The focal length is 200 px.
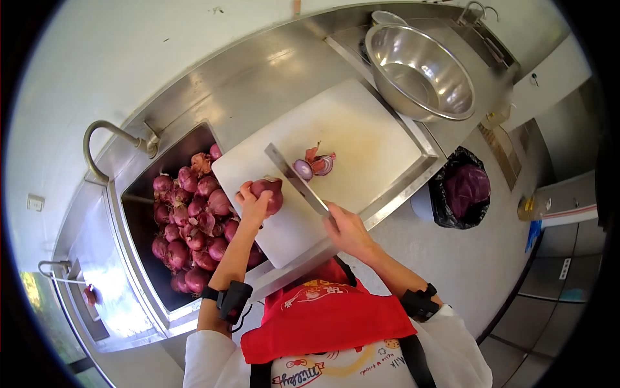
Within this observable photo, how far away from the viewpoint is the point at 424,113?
482 mm

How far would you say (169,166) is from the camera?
67.7 cm

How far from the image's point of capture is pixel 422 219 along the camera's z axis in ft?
4.435

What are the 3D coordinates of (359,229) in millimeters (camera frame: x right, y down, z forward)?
(94, 87, 353)

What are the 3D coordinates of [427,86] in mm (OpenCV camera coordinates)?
(481, -391, 630)

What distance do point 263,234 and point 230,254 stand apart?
17.6 centimetres

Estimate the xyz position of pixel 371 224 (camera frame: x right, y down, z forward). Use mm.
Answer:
(173, 114, 525)

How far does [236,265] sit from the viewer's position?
0.328m

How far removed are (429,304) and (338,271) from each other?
34.9 cm

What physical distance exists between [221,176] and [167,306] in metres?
0.550

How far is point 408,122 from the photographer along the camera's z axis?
0.598 metres

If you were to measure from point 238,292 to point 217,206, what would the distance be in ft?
1.257

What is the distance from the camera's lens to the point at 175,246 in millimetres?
557

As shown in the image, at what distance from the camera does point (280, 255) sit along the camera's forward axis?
49.3 cm

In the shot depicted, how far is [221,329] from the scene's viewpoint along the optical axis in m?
0.239

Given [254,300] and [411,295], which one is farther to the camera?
[254,300]

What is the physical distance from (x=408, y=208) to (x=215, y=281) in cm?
144.3

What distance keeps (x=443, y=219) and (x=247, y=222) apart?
1.011m

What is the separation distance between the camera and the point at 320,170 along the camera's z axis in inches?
20.98
